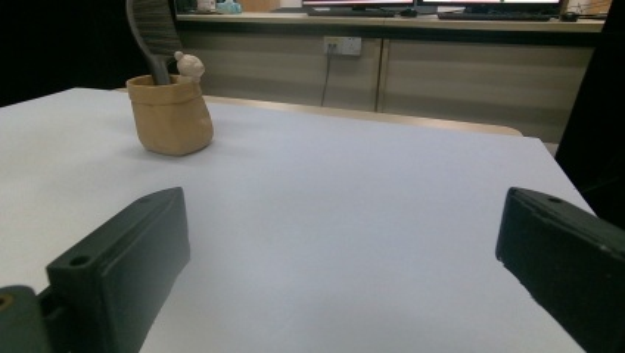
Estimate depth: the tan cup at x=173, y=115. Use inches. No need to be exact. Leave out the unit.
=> 13
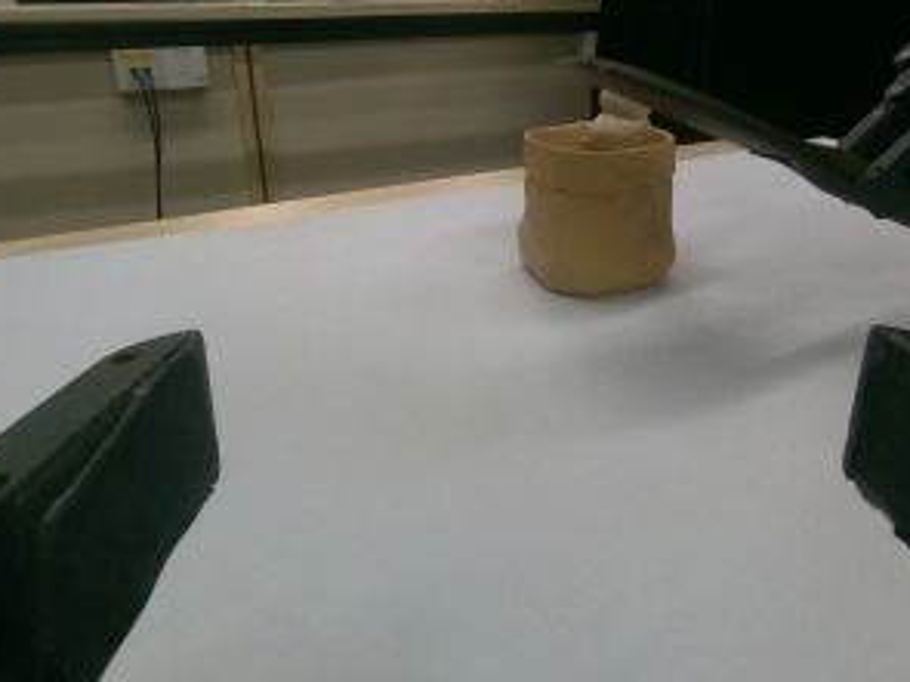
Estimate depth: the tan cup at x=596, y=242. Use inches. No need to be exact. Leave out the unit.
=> 13
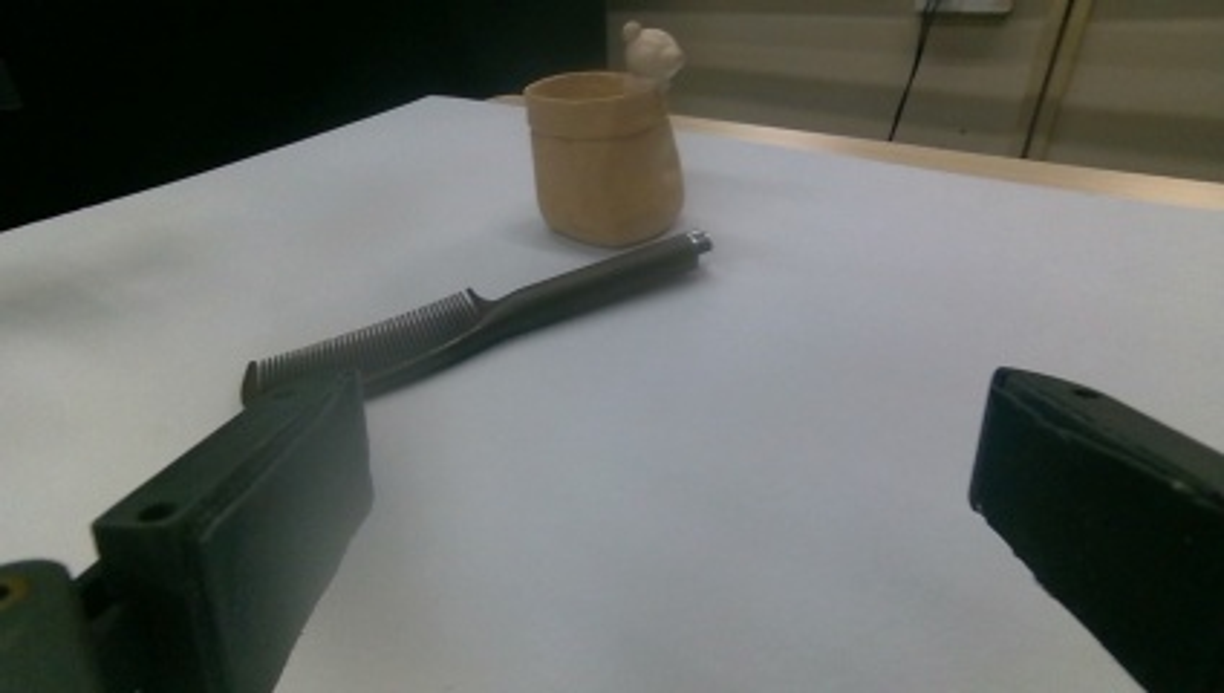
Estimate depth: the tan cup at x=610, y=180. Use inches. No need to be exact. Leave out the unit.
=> 13
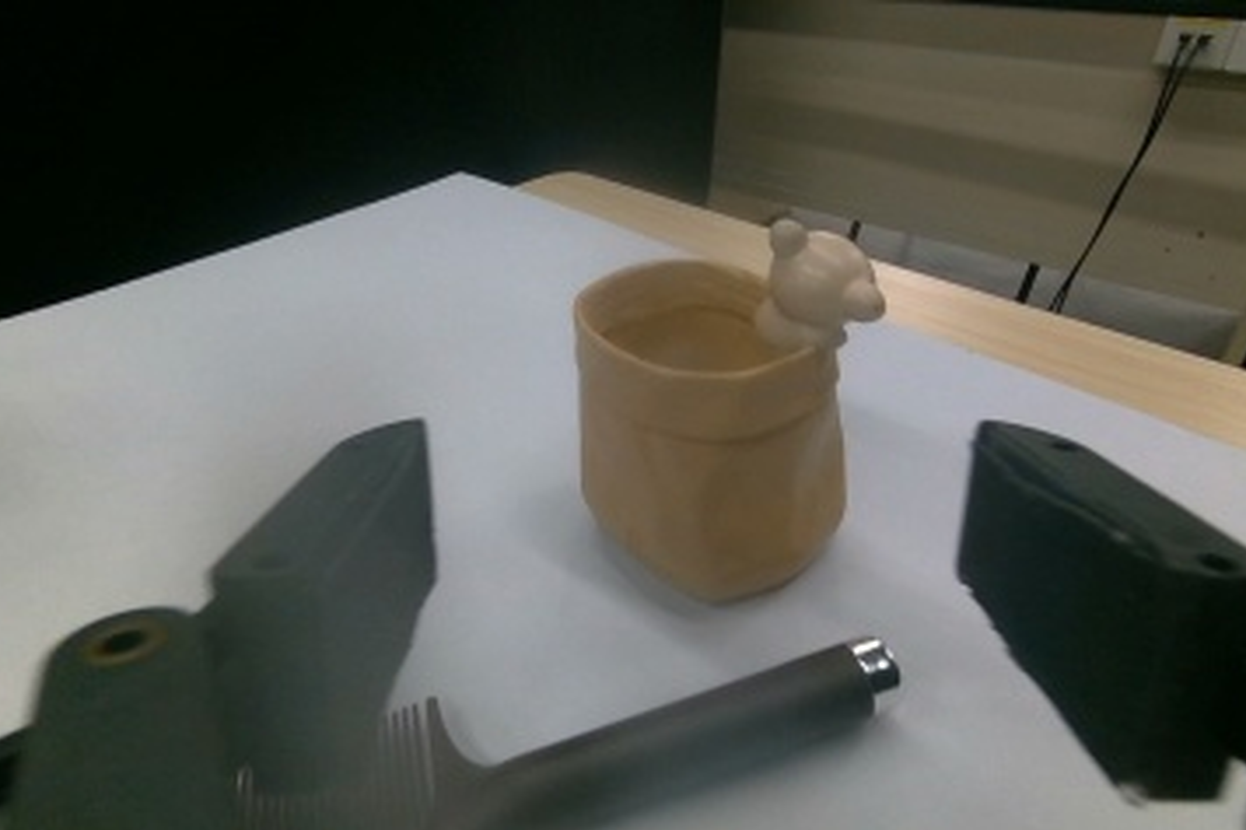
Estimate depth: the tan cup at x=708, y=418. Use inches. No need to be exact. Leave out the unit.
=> 8
